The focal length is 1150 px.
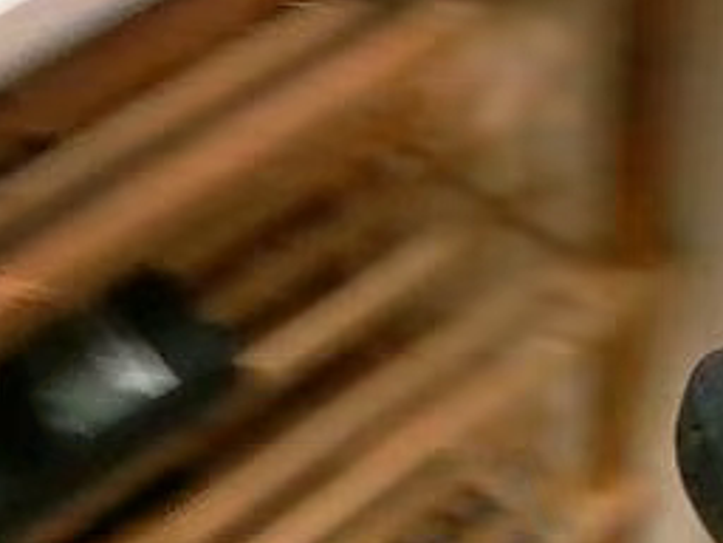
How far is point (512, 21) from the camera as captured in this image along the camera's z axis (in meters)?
0.371

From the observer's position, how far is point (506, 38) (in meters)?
0.378

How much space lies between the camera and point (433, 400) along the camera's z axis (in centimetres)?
48.1

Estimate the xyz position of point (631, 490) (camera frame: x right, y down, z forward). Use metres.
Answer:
(0.143, 0.117, 0.623)

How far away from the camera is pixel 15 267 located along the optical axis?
285mm

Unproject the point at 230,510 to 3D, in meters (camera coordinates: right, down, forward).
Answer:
(-0.051, 0.092, 0.438)

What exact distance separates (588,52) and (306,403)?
0.170 m

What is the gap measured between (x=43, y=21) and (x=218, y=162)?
2.58 inches

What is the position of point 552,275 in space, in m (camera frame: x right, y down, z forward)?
(0.080, 0.002, 0.499)

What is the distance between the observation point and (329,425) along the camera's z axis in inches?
17.95

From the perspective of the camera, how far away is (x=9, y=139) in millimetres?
318

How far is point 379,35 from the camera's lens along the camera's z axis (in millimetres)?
327

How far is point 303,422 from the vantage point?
453 millimetres

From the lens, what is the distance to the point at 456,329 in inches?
18.98
